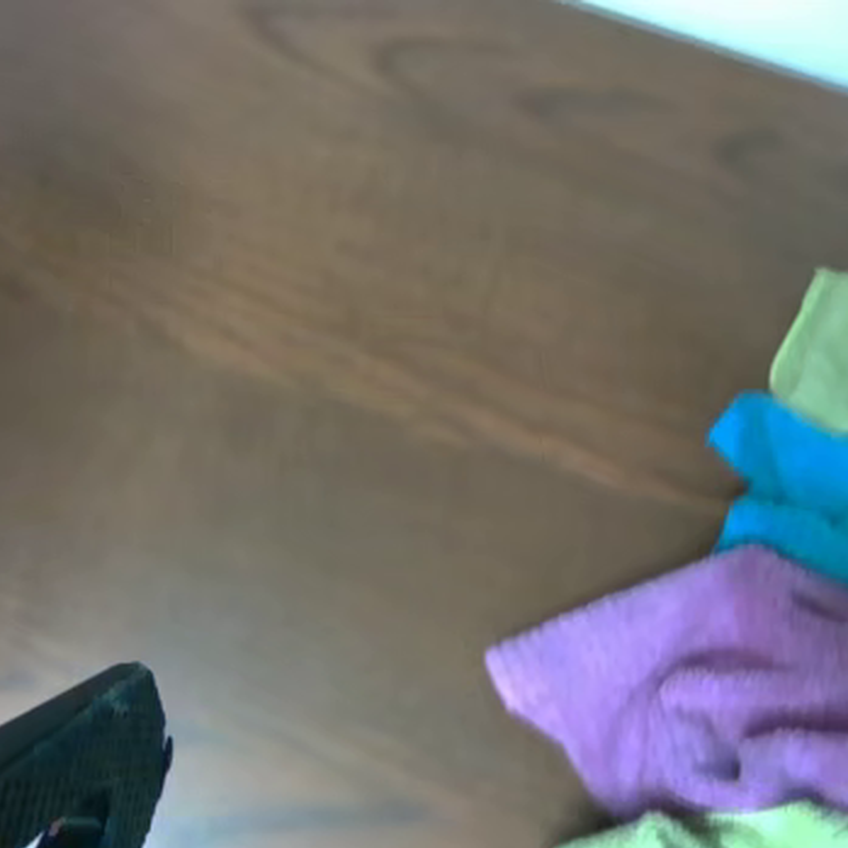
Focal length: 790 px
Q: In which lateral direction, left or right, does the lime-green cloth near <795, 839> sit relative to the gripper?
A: right
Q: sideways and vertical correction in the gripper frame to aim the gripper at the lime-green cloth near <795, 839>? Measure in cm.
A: right by 10.9 and down by 21.9
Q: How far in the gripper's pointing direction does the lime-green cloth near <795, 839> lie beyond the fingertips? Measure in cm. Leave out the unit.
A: 15.7
